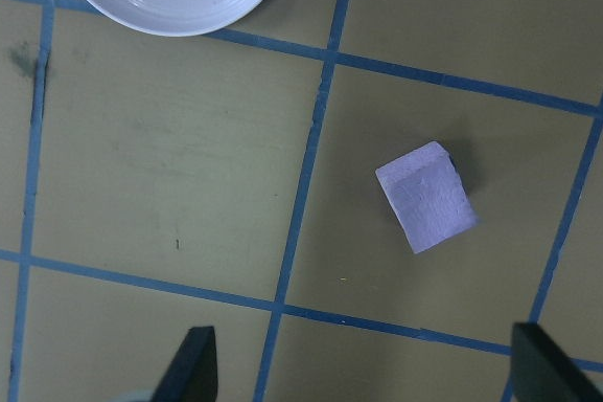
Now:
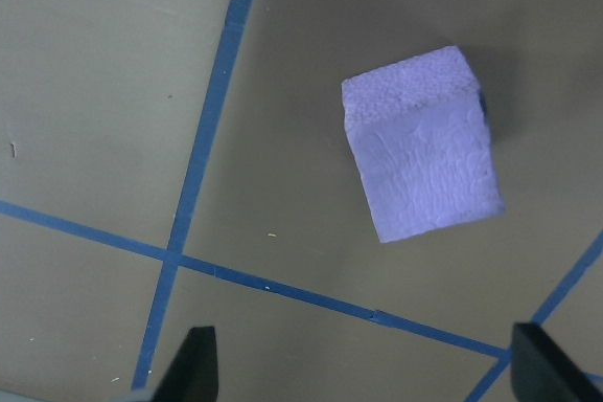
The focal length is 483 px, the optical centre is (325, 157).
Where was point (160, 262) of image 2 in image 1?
[269, 312]
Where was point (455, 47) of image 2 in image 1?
[434, 141]
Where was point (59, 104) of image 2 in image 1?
[209, 209]
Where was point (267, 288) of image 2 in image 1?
[343, 322]
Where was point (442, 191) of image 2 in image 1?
[442, 214]
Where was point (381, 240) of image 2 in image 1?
[414, 252]
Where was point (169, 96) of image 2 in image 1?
[275, 194]
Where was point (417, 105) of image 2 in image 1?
[419, 169]
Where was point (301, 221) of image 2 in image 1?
[361, 266]
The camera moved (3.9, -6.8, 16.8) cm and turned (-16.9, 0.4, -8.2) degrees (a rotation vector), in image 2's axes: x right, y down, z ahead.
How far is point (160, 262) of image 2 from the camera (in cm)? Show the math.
Same point in image 1: (269, 312)
Lens distortion: small
With the camera's turn undone = (269, 312) rotated by (16.9, -0.4, 8.2) degrees = (258, 156)
Shift in y = 156 − 262 = -106 px
Pixels from centre = 156 − 157 = -1 px
Depth = (focal length × move down − pixels from centre × move ahead) ÷ shift = (483 × (-6.8) − (-1) × 16.8) ÷ (-106) = (-3284.4 − (-16.8)) ÷ (-106) = -3267.6 ÷ (-106) = 30.8 cm
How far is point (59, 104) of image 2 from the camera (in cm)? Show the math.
Same point in image 1: (209, 209)
Lens distortion: small
With the camera's turn undone = (209, 209) rotated by (16.9, -0.4, 8.2) degrees = (207, 48)
Shift in x = 207 − 59 = 148 px
Pixels from centre = 207 − 325 = -118 px
Depth = (focal length × move right − pixels from centre × move ahead) ÷ shift = (483 × 3.9 − (-118) × 16.8) ÷ 148 = (1883.7 − (-1982.4)) ÷ 148 = 3866.1 ÷ 148 = 26.1 cm
